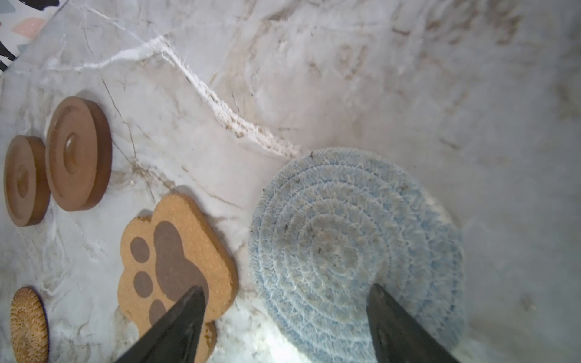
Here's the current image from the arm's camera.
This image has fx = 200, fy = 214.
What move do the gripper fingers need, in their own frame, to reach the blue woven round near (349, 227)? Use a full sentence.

Reaching the blue woven round means the fingers travel 0.031 m right, 0.022 m up and 0.020 m forward.

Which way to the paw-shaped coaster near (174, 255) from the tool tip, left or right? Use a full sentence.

Relative to the gripper, the paw-shaped coaster is on the left.

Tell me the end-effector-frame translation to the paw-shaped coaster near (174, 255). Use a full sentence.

It's 0.083 m left, 0.025 m down and 0.048 m forward in the gripper's frame.

